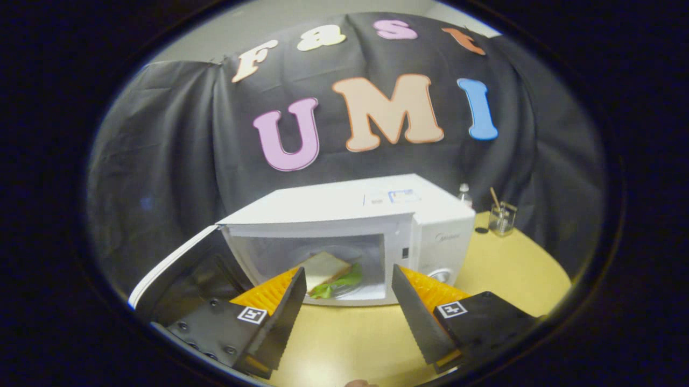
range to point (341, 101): 0.496m.
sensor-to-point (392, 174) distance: 0.569m.
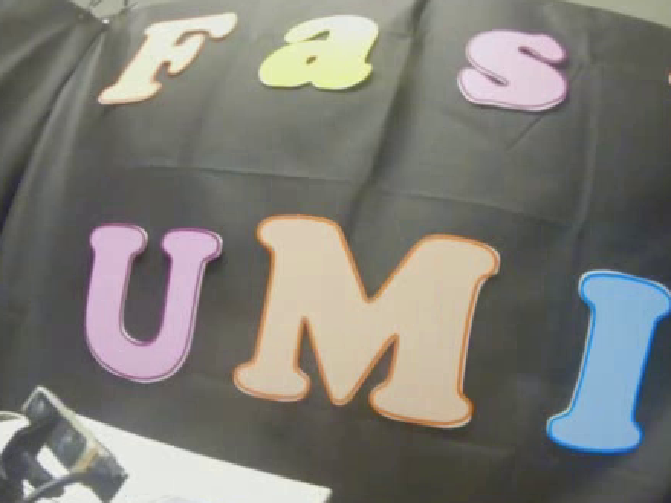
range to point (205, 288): 0.757m.
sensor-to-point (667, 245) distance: 0.619m.
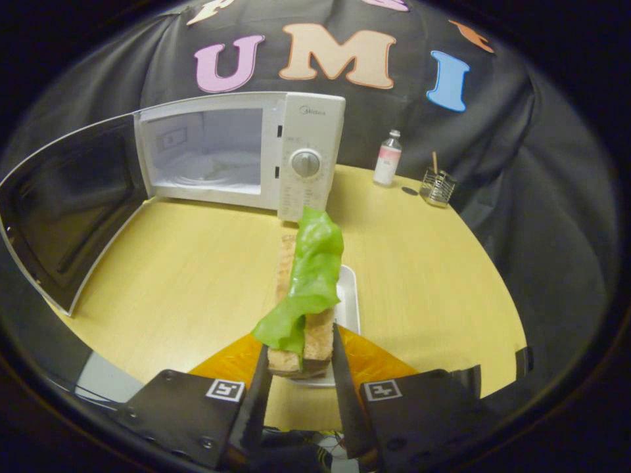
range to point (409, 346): 0.215m.
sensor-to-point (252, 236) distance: 0.347m.
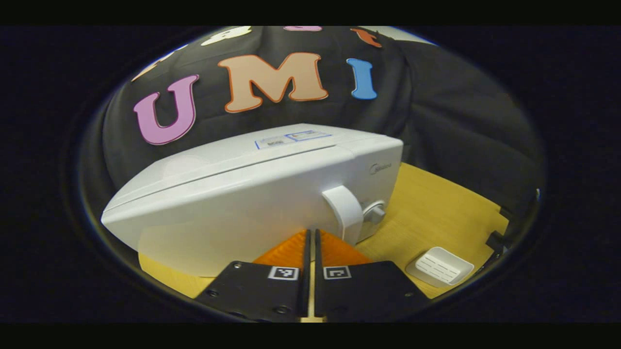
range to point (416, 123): 0.584m.
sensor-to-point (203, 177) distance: 0.110m.
